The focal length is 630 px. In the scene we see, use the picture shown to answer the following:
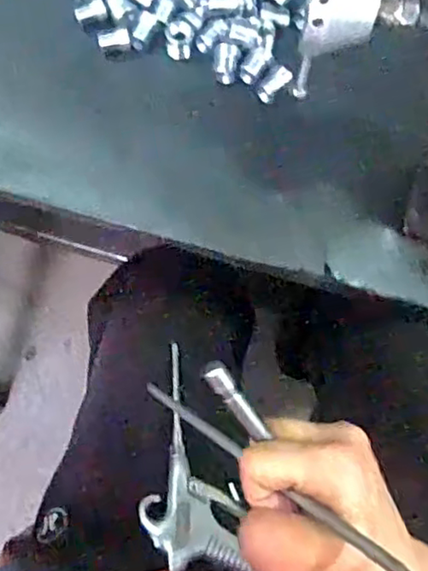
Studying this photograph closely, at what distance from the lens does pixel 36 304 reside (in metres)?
1.01

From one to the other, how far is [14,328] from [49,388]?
110 mm

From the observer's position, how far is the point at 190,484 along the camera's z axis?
489 mm

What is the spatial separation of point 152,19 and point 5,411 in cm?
70.2

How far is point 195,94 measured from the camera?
0.49 metres

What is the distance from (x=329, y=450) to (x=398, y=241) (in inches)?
7.95

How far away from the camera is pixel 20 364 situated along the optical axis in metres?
0.99

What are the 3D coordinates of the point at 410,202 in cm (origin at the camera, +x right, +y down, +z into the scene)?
(13.8, -6.0, 45.4)

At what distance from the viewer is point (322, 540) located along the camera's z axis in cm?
30.2

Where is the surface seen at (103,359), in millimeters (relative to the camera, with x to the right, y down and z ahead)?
(-99, 65, 570)

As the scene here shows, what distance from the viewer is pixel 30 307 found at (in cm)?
101.0

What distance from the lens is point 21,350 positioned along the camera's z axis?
39.31 inches

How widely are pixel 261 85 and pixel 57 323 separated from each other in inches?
26.20

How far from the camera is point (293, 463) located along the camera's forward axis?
0.31 m

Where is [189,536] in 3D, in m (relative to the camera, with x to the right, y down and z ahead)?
(-0.019, 0.176, 0.472)

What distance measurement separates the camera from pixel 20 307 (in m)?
1.00
